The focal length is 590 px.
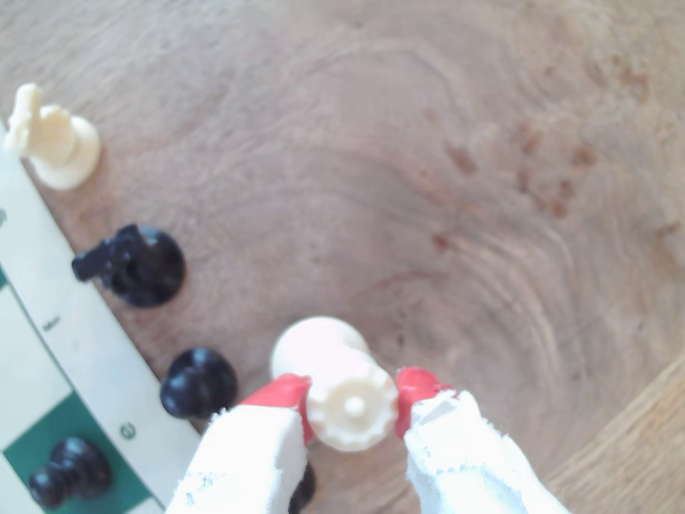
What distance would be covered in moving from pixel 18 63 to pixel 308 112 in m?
0.101

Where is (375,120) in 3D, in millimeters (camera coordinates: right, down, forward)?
(9, -38, 161)

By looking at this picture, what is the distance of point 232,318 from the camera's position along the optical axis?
152mm

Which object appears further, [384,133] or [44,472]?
[384,133]

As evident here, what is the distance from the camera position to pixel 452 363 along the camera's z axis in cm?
15.4

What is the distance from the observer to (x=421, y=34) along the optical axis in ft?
0.542

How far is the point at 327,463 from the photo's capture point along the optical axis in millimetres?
149

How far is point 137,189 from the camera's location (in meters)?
0.154

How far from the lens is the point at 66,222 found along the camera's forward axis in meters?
0.151

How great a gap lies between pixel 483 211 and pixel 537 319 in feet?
0.112

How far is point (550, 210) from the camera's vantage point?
0.529 ft

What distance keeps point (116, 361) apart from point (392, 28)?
0.125 metres

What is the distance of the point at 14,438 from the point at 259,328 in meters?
0.085

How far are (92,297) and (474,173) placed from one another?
0.367ft

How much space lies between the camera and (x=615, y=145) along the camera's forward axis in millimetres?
166

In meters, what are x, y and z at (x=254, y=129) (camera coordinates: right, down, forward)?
(-0.024, -0.035, 0.158)

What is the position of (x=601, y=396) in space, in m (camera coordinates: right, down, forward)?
(0.077, 0.041, 0.156)

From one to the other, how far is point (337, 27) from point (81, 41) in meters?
0.082

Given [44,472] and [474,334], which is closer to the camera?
[44,472]

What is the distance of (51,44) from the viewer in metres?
0.157

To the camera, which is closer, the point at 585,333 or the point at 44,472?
the point at 44,472
